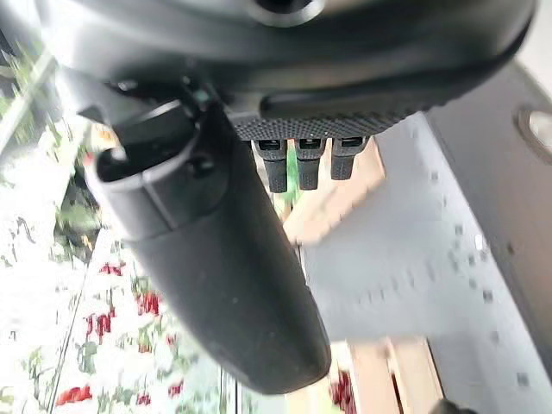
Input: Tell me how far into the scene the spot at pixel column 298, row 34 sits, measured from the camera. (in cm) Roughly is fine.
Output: 4 cm
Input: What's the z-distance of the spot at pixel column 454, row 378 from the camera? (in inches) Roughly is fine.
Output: 14 in
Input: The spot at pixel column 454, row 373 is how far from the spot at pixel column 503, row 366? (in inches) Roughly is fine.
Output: 3 in
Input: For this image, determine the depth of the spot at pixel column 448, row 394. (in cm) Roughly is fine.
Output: 37 cm
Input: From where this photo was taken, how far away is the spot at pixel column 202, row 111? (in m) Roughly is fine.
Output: 0.05 m
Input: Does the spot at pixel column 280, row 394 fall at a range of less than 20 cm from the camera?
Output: yes
